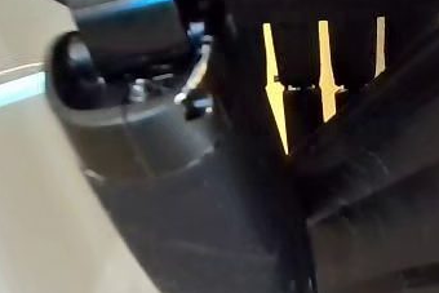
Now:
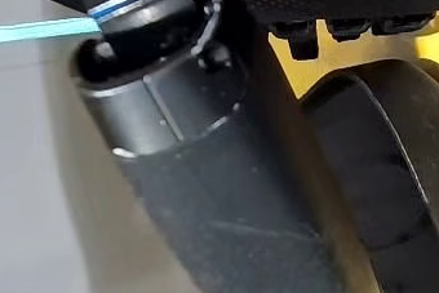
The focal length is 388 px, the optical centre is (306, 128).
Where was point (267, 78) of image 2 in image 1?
on the gripper
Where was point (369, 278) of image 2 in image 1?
on the gripper
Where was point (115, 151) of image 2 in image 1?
on the gripper
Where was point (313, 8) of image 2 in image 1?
on the gripper
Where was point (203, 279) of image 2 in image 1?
on the gripper
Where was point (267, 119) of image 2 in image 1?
on the gripper
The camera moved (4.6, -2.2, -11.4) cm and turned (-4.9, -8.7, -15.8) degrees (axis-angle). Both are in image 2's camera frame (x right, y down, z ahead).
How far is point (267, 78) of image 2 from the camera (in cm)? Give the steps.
Same point in image 1: it moves with the camera, so can't triangulate
Estimated depth ≈ 6.2 cm
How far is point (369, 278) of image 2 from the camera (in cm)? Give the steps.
Same point in image 1: it moves with the camera, so can't triangulate
Estimated depth ≈ 7.8 cm
